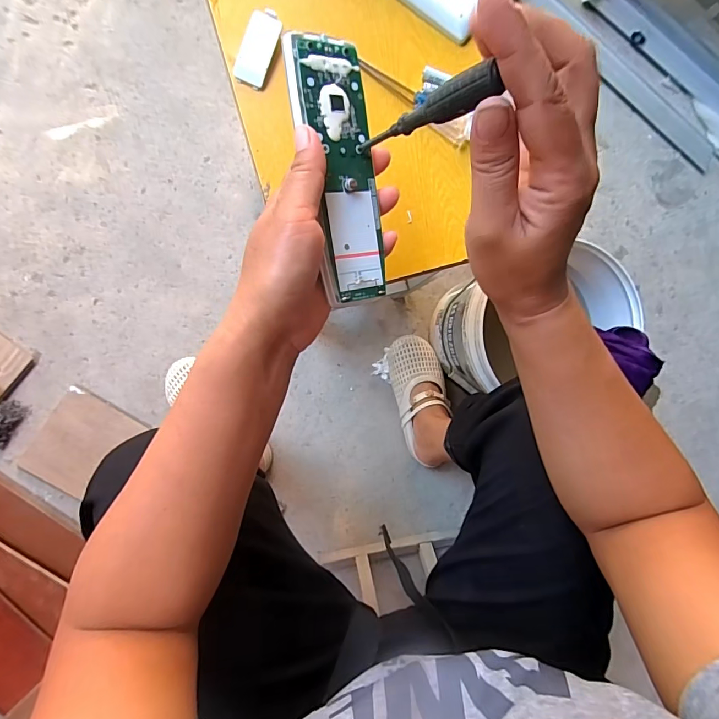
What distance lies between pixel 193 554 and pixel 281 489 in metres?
0.57

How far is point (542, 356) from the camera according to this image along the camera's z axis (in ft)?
0.86

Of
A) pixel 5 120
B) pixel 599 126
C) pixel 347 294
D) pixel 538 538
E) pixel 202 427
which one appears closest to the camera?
pixel 202 427

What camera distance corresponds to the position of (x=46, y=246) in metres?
0.74

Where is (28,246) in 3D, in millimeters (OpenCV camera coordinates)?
(-588, -201, 735)

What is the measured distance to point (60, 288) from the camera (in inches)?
29.32

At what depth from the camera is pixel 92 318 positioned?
0.75 meters

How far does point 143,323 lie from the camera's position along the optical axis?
0.76 metres

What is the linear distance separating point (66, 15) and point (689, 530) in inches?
43.90

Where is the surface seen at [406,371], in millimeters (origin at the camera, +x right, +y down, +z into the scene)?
(89, 24, 789)

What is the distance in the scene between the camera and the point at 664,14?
33.25 inches

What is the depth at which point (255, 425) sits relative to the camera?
25.4 centimetres

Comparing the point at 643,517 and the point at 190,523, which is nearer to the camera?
the point at 190,523

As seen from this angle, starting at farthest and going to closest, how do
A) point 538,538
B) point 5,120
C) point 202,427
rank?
point 5,120 → point 538,538 → point 202,427

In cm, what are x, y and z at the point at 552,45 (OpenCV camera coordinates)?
(8.2, -13.4, 17.7)

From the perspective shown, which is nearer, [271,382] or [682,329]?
[271,382]

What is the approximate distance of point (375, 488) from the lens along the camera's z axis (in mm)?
822

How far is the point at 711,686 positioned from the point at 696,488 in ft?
0.42

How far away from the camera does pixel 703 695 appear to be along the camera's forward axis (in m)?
0.20

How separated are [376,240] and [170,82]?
74.4 centimetres

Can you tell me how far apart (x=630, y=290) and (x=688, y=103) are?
60.5 centimetres

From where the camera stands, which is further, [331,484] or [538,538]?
[331,484]

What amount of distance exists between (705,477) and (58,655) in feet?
3.95
